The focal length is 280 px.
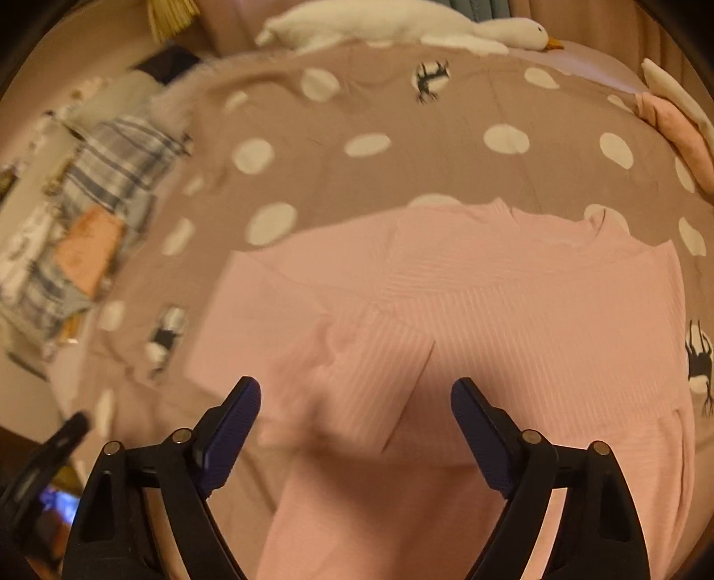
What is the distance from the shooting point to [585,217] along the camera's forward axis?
0.682 ft

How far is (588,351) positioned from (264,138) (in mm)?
527

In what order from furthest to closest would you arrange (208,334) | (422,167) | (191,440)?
1. (422,167)
2. (208,334)
3. (191,440)

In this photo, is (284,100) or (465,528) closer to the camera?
(465,528)

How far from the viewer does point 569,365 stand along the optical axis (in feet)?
0.483

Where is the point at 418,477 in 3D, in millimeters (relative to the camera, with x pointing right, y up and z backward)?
(40, -109, -148)

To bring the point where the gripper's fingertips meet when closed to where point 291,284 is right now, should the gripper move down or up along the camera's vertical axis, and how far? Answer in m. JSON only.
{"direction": "up", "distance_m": 0.057}

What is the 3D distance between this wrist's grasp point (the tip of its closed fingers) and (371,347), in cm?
7.2

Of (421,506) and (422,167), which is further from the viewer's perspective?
(422,167)

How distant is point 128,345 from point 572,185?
2.030ft

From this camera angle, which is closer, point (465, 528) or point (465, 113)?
point (465, 528)

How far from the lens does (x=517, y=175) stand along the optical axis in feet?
0.846

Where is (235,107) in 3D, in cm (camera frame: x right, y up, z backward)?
(-23.9, 39.1, -39.9)

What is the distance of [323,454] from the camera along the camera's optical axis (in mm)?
169

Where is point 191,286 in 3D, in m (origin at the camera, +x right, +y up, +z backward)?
(-0.209, 0.025, -0.304)

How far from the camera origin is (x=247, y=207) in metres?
0.351

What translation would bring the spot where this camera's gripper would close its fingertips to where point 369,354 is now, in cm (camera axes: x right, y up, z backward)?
(0.8, 0.2, -6.9)

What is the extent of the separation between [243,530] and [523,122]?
0.569m

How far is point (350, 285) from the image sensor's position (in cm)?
23.9

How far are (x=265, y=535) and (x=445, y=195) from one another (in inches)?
14.04

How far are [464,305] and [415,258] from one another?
2.54 inches

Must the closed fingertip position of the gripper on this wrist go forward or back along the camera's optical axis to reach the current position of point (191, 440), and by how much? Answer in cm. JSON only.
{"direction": "back", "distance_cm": 5.7}

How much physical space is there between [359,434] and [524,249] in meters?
0.202

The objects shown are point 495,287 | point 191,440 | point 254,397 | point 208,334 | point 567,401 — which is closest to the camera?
point 191,440

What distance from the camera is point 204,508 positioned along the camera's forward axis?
0.160 ft

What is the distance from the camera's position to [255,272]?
11.01 inches

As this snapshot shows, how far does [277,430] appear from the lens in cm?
19.0
